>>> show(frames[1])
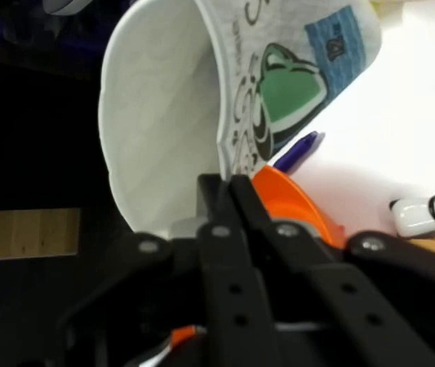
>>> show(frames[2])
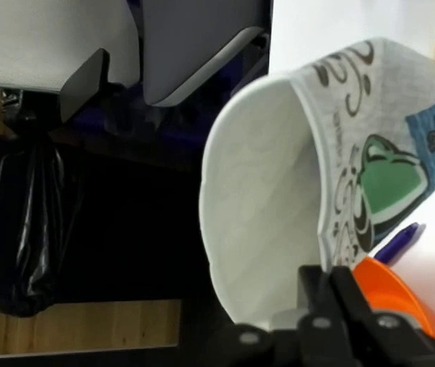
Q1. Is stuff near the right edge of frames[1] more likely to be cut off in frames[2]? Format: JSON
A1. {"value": "yes"}

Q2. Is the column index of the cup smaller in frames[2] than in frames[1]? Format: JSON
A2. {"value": "no"}

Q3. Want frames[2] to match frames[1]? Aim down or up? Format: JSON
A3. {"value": "down"}

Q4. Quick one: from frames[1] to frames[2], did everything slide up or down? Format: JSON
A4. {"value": "down"}

